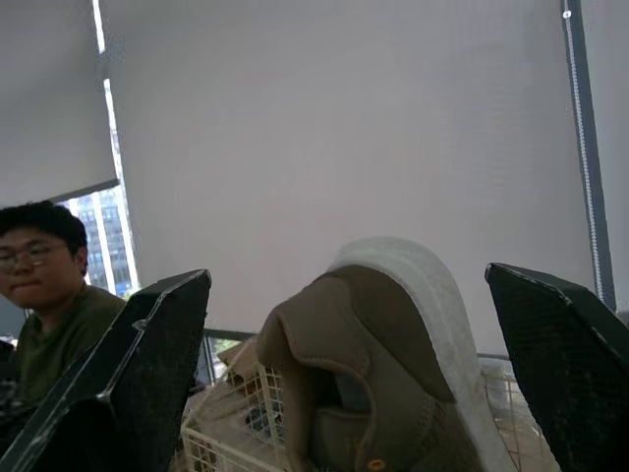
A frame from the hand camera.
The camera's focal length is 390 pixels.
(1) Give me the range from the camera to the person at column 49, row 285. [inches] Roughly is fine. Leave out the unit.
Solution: 34
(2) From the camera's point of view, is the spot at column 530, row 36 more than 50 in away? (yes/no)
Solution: no
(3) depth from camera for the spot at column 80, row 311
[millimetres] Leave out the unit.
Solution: 893
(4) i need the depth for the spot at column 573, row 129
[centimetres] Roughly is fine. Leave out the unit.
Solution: 58
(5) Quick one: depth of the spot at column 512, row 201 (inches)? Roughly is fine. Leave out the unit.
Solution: 25
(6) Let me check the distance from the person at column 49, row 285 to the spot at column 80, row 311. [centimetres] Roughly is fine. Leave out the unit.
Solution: 9
